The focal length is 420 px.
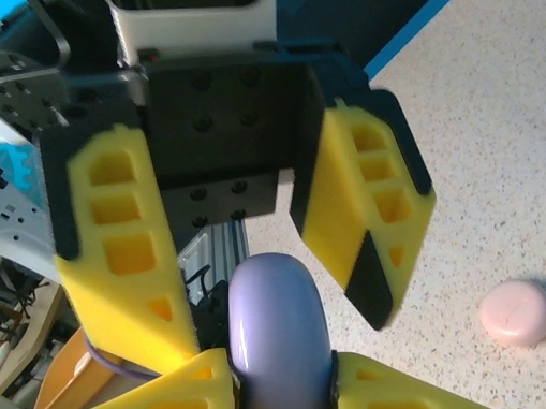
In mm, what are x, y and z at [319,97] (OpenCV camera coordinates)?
(14, -33, 132)

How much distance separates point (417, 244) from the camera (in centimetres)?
11.2

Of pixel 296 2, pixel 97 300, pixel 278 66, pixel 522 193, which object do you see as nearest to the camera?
pixel 97 300

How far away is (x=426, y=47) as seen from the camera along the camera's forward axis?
0.61m

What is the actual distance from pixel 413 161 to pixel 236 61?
2.47 inches

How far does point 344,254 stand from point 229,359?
53mm

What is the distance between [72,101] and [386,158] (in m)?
0.10

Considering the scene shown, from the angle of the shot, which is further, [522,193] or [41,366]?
[41,366]

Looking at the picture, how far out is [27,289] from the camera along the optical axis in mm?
2078

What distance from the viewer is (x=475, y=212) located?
38.7 cm

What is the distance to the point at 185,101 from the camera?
132mm

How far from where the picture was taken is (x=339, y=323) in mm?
439

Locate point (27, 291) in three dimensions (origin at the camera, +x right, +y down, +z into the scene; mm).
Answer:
(-1215, 430, 2072)

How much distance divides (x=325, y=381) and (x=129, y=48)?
0.12 m

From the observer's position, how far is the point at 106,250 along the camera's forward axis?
97 mm

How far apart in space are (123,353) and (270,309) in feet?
0.14

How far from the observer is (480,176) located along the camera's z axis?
1.334 feet

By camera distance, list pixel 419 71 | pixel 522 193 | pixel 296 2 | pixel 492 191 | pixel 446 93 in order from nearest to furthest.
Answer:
pixel 522 193 < pixel 492 191 < pixel 446 93 < pixel 419 71 < pixel 296 2

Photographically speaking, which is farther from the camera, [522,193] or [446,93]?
[446,93]

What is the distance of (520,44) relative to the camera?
1.529 ft

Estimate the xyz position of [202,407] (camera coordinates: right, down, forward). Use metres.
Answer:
(-0.012, 0.033, 0.067)

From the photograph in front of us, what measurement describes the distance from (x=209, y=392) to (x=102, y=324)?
1.52 inches

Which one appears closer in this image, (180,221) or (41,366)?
(180,221)
